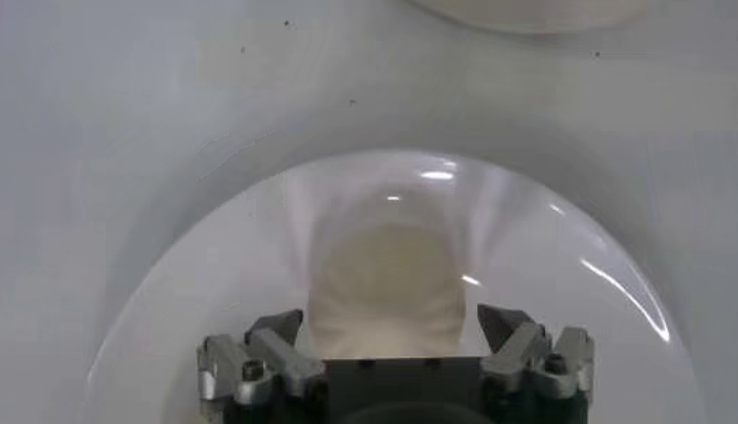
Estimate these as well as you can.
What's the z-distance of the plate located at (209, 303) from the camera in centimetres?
24.0 centimetres
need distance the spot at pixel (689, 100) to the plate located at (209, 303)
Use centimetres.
31.1 centimetres
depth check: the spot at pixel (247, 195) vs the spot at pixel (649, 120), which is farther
the spot at pixel (649, 120)
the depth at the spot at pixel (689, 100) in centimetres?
28.7 centimetres
